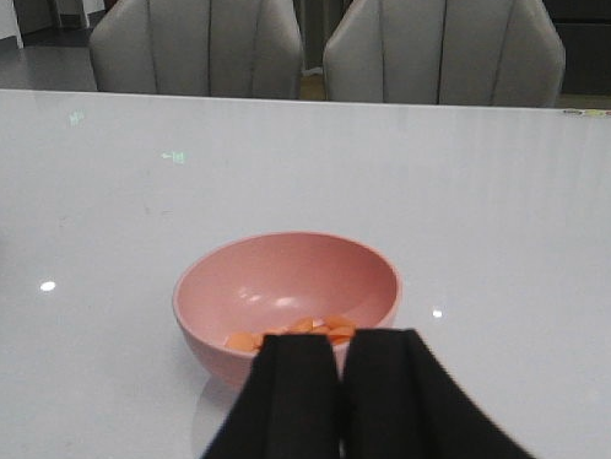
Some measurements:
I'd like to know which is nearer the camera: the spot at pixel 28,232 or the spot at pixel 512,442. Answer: The spot at pixel 512,442
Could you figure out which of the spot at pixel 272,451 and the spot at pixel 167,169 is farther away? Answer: The spot at pixel 167,169
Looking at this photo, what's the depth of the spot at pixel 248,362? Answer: 12.1 inches
